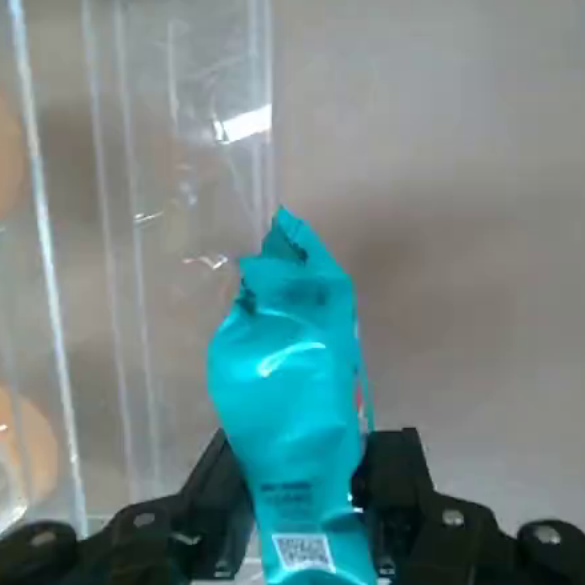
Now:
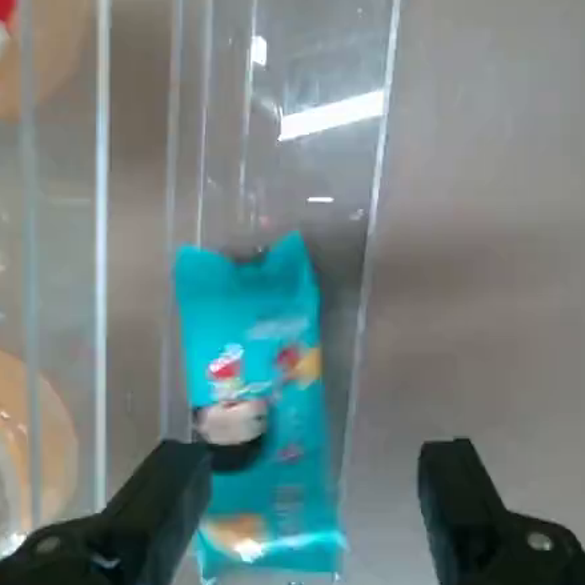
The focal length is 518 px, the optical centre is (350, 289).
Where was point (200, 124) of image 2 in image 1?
[121, 194]
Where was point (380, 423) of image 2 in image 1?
hidden
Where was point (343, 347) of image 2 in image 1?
hidden
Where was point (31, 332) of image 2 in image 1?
[11, 365]
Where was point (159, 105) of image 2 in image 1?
[88, 183]
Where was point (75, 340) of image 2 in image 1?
[46, 367]
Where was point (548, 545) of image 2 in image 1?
on the gripper
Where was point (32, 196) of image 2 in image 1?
out of view
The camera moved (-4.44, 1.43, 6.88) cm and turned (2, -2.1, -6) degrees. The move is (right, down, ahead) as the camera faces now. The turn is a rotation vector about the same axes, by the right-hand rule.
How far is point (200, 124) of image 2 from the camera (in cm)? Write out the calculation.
In image 1: (121, 194)
Lens distortion: small
Without the rotation = (121, 194) rotated by (-2, 2.1, 6) degrees = (155, 192)
Parallax in y = 192 - 124 = 68 px
Pixels from centre = 192 - 289 = -97 px
Depth = (focal length * move down - pixels from centre * move ahead) / parallax = (518 * 1.43 - (-97) * 6.88) / 68 = (740.74 - (-667.36)) / 68 = 1408.1 / 68 = 20.7 cm
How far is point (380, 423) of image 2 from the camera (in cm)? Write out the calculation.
In image 1: hidden, so can't triangulate
Estimated depth ≈ 22.7 cm
